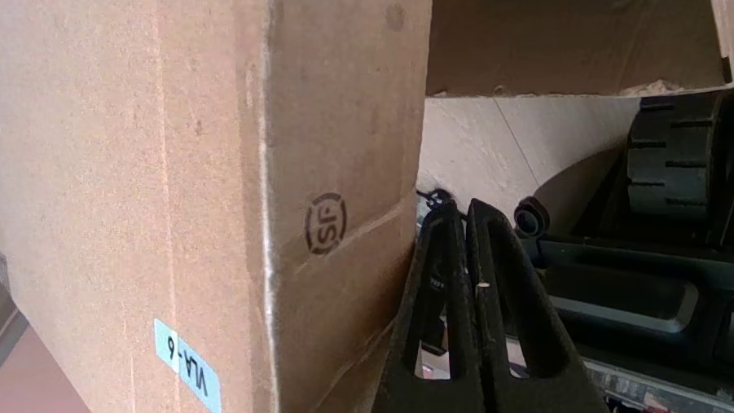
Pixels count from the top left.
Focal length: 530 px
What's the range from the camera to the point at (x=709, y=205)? Maybe 12.4 in.
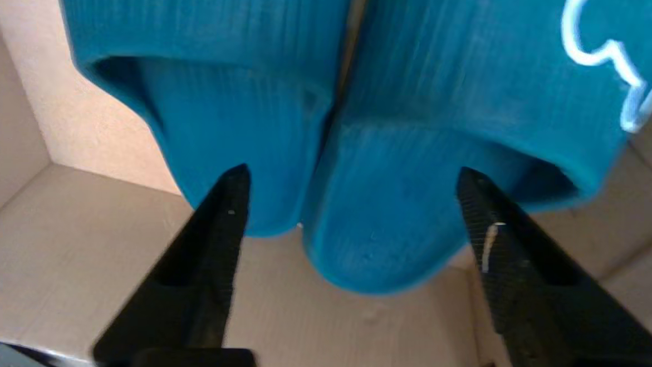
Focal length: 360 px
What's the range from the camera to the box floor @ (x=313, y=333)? Maybe 8.4 in.
